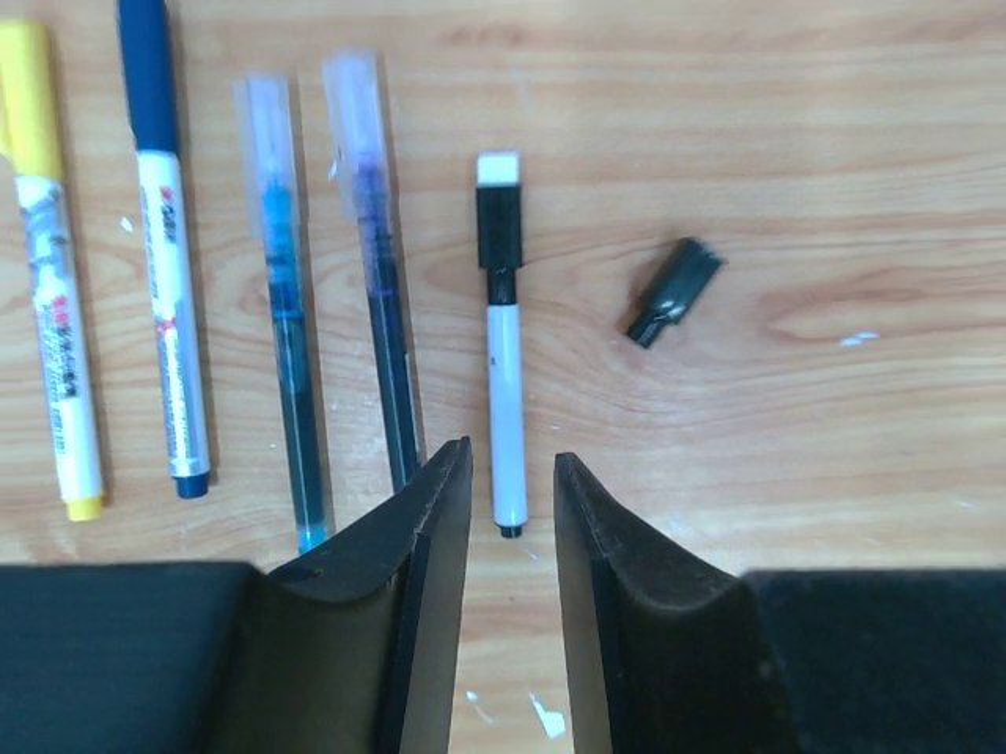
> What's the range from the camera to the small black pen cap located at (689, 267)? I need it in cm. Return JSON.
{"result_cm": 17.1}
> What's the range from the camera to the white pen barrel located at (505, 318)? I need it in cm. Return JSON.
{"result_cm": 17.6}
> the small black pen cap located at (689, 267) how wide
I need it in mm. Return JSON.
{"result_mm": 13}
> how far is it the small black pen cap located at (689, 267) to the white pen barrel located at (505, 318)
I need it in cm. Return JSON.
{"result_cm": 5.3}
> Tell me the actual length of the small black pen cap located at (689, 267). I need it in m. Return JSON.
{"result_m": 0.032}
